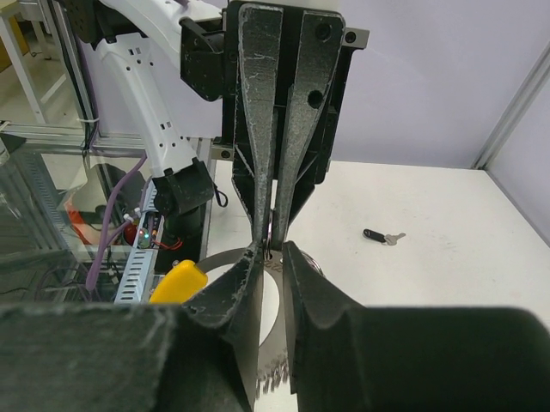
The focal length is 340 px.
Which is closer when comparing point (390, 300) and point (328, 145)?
point (328, 145)

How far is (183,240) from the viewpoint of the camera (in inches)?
22.99

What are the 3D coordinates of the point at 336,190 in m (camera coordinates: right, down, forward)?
(0.133, -0.039, 0.743)

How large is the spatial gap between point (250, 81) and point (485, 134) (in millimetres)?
911

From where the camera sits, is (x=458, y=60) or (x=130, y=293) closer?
(x=130, y=293)

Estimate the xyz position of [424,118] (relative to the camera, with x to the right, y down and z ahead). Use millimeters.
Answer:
(368, -225, 827)

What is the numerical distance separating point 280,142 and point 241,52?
0.156ft

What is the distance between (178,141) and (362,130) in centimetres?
51.3

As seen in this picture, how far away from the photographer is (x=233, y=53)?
0.593 feet

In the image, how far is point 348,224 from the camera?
0.670 meters

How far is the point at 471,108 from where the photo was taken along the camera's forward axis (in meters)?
0.815

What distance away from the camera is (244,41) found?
0.534ft

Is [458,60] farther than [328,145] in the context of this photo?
Yes

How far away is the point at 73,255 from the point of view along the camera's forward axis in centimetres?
108.4

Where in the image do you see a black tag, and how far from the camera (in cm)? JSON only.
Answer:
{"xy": [375, 234], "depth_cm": 64.8}

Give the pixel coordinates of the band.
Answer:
(224,256)

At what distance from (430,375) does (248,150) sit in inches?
6.83

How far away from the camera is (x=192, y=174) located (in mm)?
512

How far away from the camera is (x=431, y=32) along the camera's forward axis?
68.8 cm
